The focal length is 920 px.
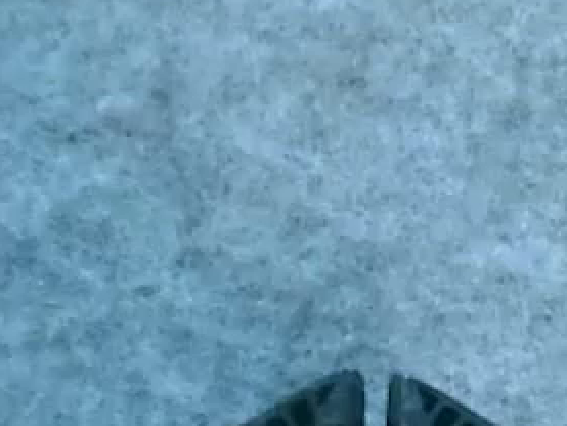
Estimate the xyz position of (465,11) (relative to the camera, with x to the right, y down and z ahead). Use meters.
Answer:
(0.028, -0.032, 0.143)

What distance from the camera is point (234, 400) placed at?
13.8cm

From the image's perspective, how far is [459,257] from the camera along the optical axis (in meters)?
0.137

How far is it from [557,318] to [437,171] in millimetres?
29

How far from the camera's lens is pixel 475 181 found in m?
0.138

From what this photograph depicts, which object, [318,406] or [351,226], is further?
[351,226]

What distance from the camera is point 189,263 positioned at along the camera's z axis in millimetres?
143

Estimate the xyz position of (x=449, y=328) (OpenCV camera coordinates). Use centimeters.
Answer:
(2.4, 1.7, 13.5)

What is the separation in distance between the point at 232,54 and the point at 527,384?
68 mm

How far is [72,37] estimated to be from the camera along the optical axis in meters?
0.151

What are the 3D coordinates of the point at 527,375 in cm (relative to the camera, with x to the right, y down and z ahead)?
(3.6, 2.4, 13.2)

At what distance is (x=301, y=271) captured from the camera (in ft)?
0.459

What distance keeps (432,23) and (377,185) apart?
0.027 m

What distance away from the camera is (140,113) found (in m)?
0.148

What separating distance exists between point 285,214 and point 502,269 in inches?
1.34

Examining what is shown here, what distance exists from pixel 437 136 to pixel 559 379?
1.62 inches

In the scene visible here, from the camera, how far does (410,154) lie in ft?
0.461

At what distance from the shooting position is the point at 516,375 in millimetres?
132

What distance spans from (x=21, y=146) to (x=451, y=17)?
2.72 inches

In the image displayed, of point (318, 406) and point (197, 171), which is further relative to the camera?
point (197, 171)
